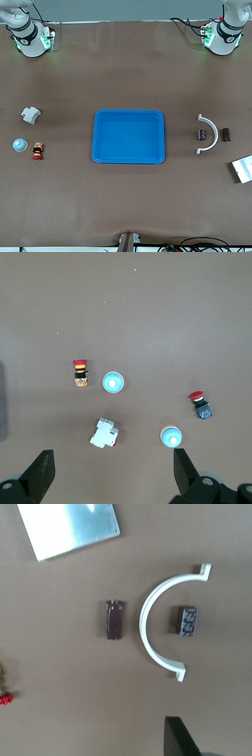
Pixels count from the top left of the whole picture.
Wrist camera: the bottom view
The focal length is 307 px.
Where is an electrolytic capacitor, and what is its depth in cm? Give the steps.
Location: (115, 619)
Opposite edges: (114, 640), (115, 600)
Size in the image = sqrt((115 - 114)^2 + (640 - 600)^2) = 40 px
Physical size ≈ 6.6 cm
Distance = focal length * physical size / size in the image = 307 * 6.6 / 40 = 50.7 cm
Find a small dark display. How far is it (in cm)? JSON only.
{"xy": [186, 619], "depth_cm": 49.0}
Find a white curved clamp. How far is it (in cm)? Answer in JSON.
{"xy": [145, 623], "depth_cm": 49.7}
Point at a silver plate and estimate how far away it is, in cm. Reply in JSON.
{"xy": [67, 512], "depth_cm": 44.0}
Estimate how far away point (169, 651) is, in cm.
53.4
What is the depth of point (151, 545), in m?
0.489
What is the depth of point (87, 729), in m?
0.570
